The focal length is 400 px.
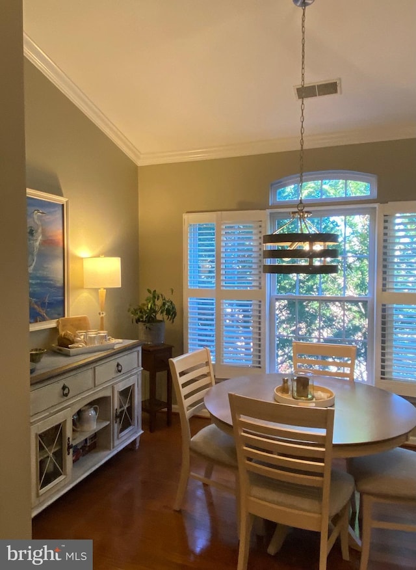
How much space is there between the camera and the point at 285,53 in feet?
8.59

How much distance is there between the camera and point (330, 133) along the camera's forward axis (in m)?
3.42

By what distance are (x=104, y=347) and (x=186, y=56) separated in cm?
215

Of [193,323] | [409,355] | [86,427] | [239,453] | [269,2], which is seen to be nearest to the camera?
[239,453]

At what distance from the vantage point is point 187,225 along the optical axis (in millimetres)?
3967

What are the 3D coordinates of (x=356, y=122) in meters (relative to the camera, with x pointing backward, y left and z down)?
(-3.24, -1.22, -1.33)

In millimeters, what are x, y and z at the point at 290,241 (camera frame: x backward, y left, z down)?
(-1896, -397, -207)

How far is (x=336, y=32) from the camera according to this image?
2.38 m

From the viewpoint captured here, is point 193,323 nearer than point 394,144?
No

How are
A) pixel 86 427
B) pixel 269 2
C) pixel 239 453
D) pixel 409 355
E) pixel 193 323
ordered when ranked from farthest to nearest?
pixel 193 323 → pixel 409 355 → pixel 86 427 → pixel 269 2 → pixel 239 453

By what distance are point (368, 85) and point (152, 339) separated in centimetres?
270

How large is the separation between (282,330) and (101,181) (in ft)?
7.23

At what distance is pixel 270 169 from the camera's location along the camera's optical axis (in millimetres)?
3693

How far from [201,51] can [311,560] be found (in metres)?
3.13

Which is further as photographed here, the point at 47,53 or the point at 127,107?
the point at 127,107

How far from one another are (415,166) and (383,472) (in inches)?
95.7

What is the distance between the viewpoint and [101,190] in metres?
3.62

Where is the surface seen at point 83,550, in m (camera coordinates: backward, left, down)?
(-2.04, 0.64, 1.37)

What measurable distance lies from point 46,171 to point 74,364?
146cm

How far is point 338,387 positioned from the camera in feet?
8.29

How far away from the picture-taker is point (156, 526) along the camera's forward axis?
234 cm

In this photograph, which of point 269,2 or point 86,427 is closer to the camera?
point 269,2

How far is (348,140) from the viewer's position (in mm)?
3420
